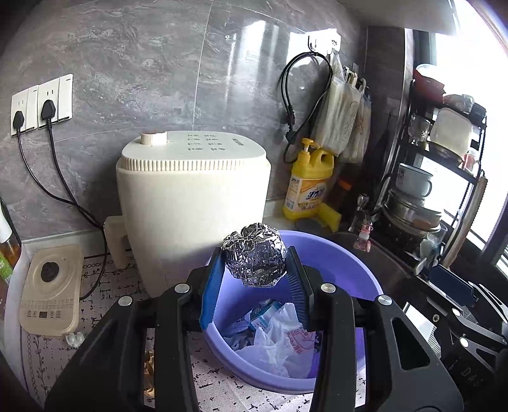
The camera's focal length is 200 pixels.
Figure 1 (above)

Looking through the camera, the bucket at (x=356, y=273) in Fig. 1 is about 20.9 centimetres away.
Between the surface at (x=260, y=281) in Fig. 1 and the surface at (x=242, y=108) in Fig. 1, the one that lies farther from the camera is the surface at (x=242, y=108) in Fig. 1.
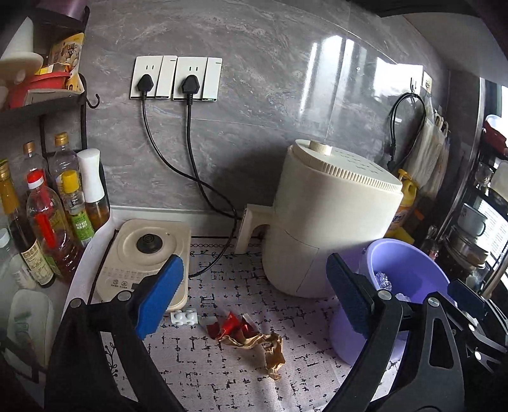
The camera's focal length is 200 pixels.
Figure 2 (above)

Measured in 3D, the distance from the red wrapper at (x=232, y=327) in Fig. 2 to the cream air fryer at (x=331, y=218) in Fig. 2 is 21.1 centimetres.
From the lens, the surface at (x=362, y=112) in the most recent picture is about 40.5 centimetres away.
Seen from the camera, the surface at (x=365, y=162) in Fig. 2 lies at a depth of 31.9 centimetres.
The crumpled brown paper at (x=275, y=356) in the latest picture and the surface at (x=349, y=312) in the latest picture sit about 21.0 centimetres from each other.
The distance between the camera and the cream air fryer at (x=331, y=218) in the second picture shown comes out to 25.0 centimetres.
